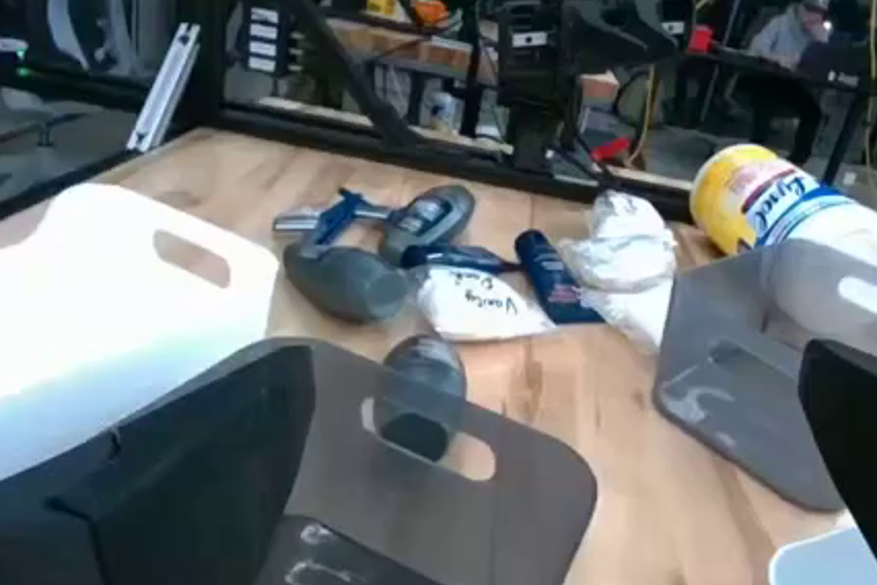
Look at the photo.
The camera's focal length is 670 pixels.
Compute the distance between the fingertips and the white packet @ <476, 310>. 32.6 cm
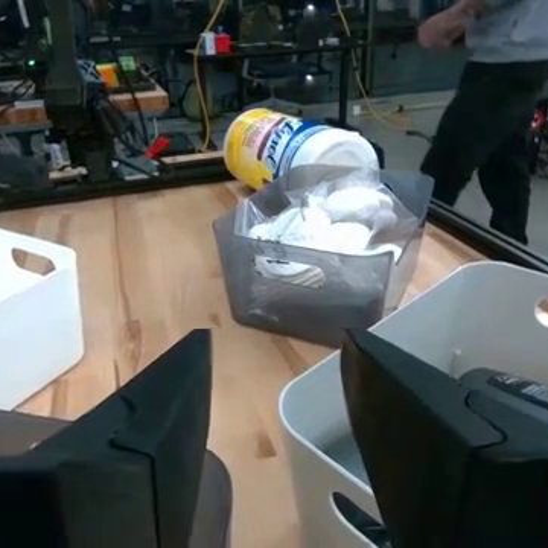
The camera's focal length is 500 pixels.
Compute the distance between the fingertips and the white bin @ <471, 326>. 25.0 cm
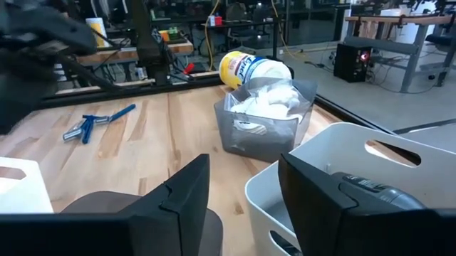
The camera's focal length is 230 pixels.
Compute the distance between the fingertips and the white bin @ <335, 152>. 25.0 cm
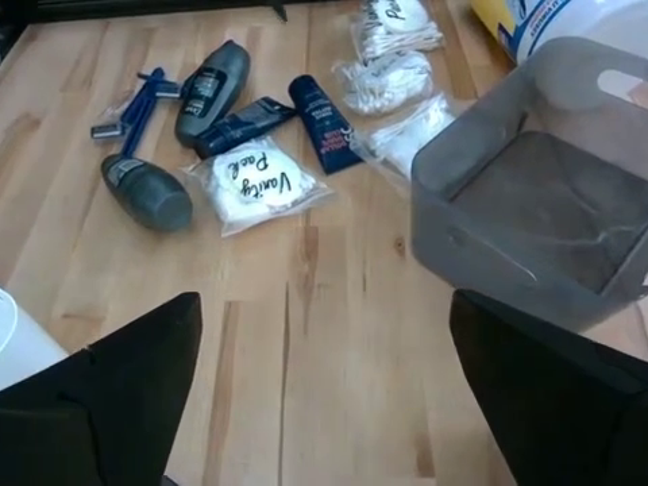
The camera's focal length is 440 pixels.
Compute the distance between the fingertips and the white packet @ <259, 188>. 24.4 cm
